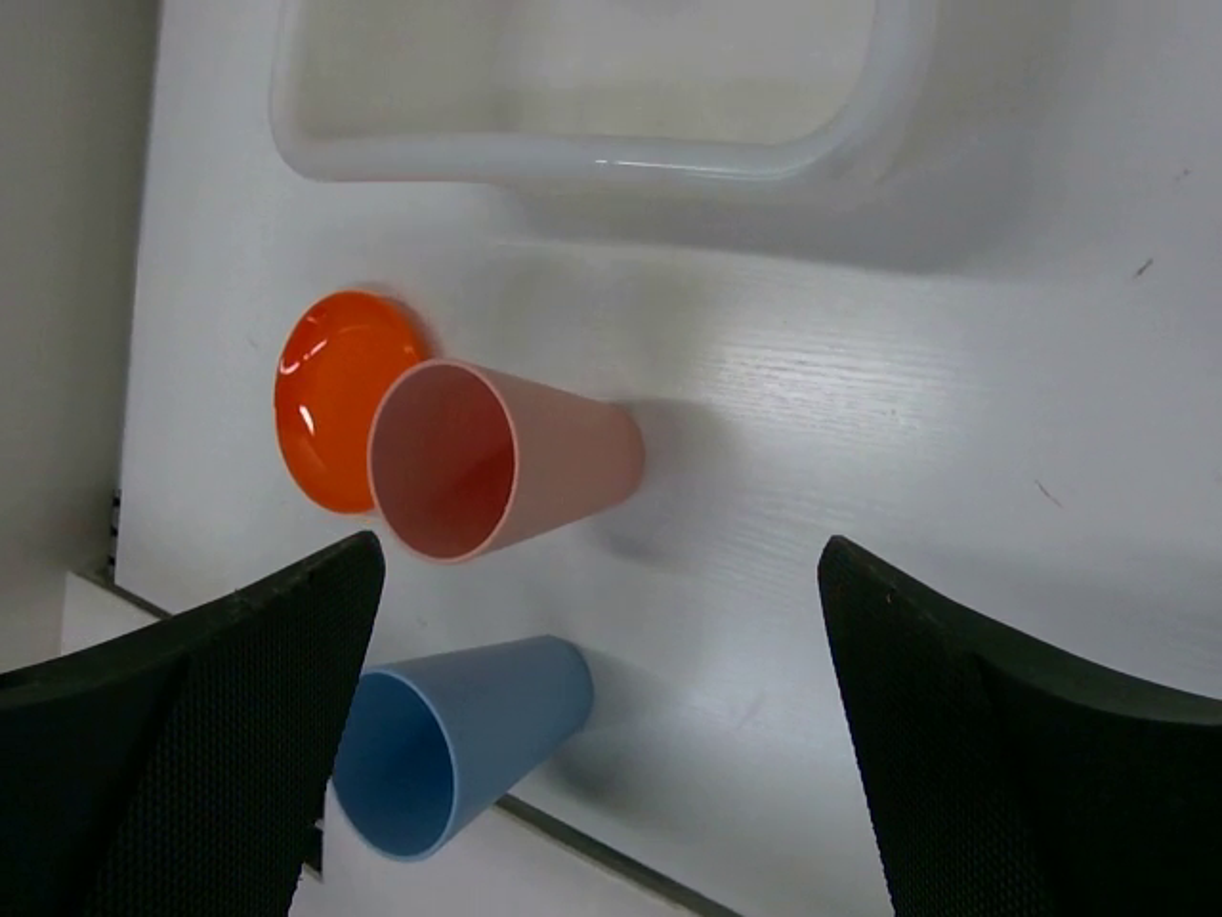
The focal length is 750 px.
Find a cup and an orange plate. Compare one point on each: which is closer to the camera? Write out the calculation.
Cup: pixel (447, 730), depth ≈ 31.7 cm
Orange plate: pixel (354, 342), depth ≈ 51.5 cm
Comparison: 31.7 < 51.5
Closer to the camera: cup
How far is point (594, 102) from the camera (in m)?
0.42
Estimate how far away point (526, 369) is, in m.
0.45
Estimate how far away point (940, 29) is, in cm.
33.1
